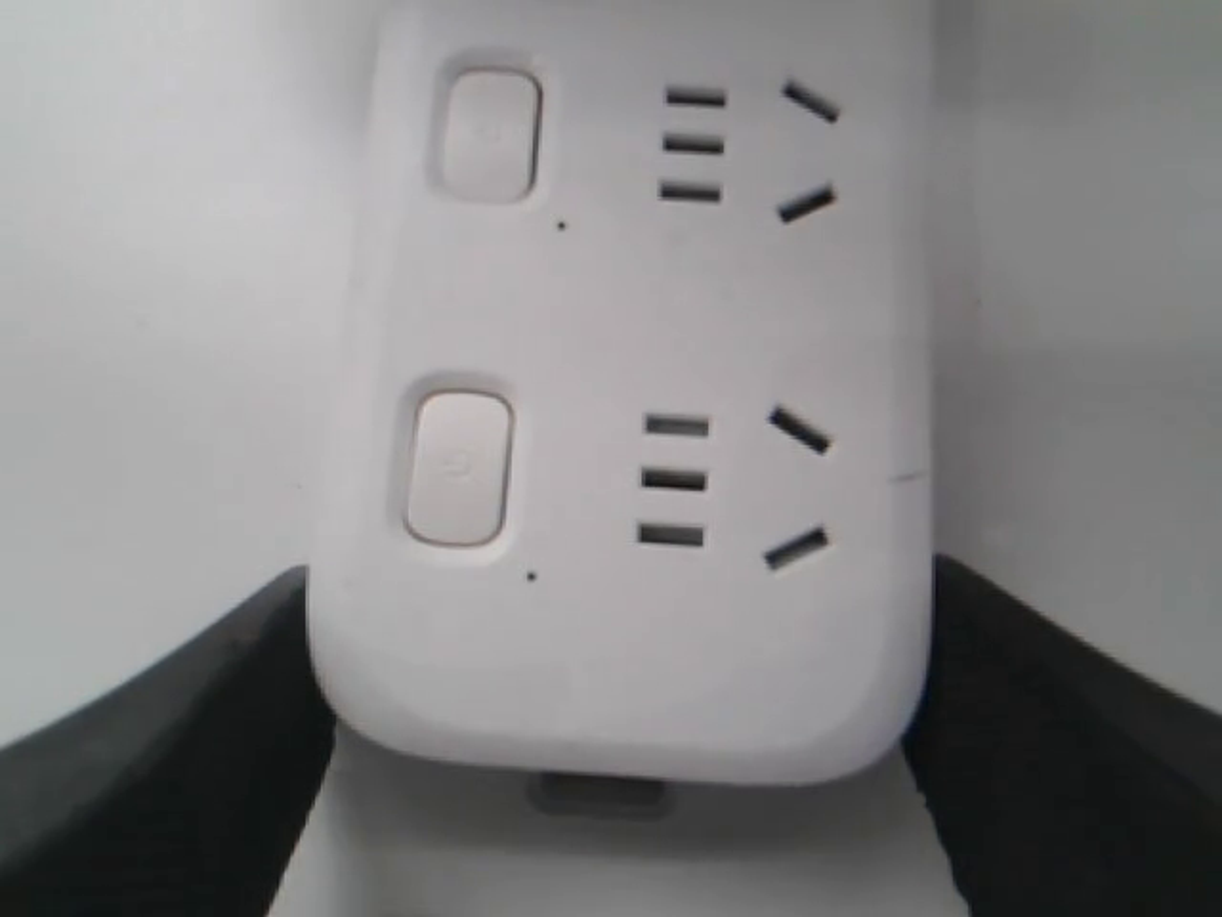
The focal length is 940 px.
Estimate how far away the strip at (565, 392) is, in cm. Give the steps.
Physical size ≈ 6.5 cm
Edges: (342, 392), (930, 392)
Apparent size = 930 - 342 = 588 px
Distance = focal length × physical size / apparent size = 940 × 6.5 / 588 = 10.4 cm
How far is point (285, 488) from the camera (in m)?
0.141
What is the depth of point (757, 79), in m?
0.113
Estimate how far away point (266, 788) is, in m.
0.086
